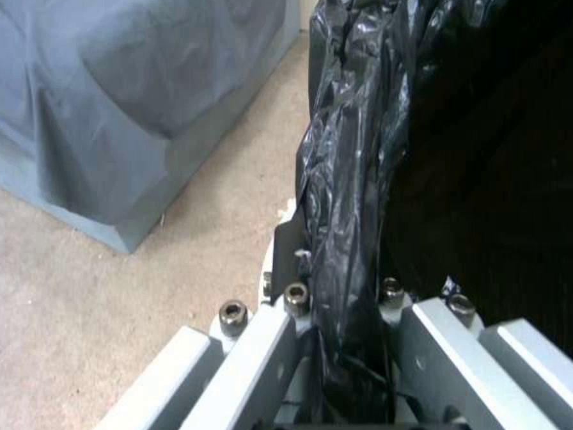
How far away does pixel (132, 350) sit from the point where this was shot? A rough figure will do.
=> around 47 cm
What distance separates pixel (41, 229) from the camera? A rough figure will do.
=> around 64 cm
Nearer to camera: pixel (235, 142), or pixel (213, 83)?
=> pixel (213, 83)
What's the depth to pixel (220, 38)? A rough figure will do.
=> around 59 cm
Which one's nearer, pixel (3, 170) or pixel (64, 161)?
=> pixel (64, 161)
what's the real distance pixel (41, 229) to pixel (213, 83)
A rough figure will do.
=> around 42 cm
